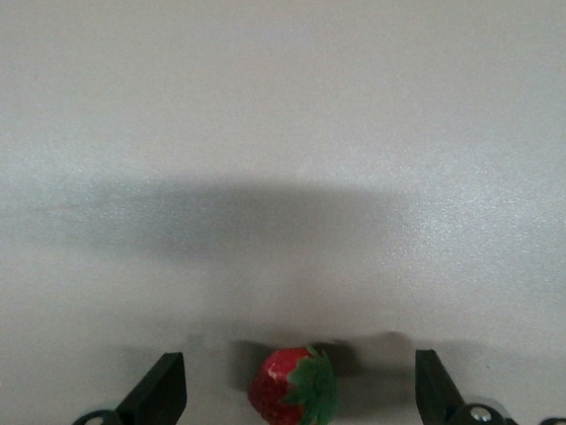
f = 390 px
> gripper-frame offset to the strawberry located at x=296, y=392?
Left: 0.1 centimetres / down: 0.2 centimetres / back: 2.1 centimetres.
